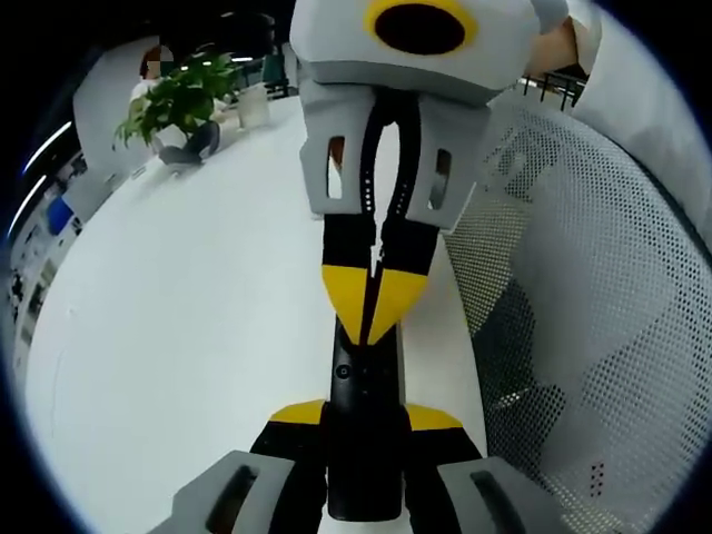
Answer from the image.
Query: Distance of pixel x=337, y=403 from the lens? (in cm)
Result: ~12 centimeters.
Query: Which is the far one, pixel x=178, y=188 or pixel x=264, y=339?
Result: Pixel x=178, y=188.
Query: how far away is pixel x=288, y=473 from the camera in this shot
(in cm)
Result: ~5 centimeters.
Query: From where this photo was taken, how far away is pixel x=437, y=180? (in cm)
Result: ~10 centimeters.
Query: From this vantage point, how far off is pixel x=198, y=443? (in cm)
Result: ~11 centimeters.
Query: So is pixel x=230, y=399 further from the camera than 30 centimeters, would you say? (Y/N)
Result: N.
